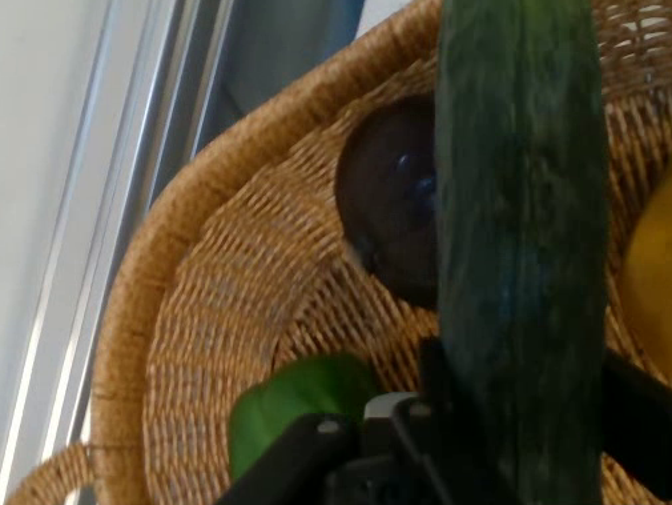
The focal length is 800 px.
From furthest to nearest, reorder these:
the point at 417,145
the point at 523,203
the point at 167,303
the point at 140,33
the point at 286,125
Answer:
the point at 140,33 > the point at 167,303 > the point at 286,125 > the point at 417,145 > the point at 523,203

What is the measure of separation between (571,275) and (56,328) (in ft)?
1.327

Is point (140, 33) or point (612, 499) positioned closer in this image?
point (612, 499)

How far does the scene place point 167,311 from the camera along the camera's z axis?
1.141ft

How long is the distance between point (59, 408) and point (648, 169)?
1.176 feet

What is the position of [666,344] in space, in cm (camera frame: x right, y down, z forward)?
(10.3, 2.9, 25.0)

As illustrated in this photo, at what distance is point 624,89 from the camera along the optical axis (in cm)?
29.6

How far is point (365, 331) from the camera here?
1.157 ft

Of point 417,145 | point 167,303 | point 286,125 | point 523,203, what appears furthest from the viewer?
point 167,303

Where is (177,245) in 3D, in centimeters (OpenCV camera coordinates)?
(-6.5, -0.3, 33.2)

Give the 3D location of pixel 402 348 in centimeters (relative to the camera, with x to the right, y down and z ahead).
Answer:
(2.8, 4.1, 34.3)

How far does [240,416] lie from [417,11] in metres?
0.164

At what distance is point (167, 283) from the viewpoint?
1.118ft

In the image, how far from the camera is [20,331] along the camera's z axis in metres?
0.509

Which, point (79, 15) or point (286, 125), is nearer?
point (286, 125)

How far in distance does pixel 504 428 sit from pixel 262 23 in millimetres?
474

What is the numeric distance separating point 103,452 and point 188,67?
0.236m

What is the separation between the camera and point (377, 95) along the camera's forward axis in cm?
29.5

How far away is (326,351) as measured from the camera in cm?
36.2

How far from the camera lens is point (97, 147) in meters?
0.478

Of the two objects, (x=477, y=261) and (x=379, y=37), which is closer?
(x=477, y=261)

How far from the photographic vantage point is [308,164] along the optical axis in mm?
324
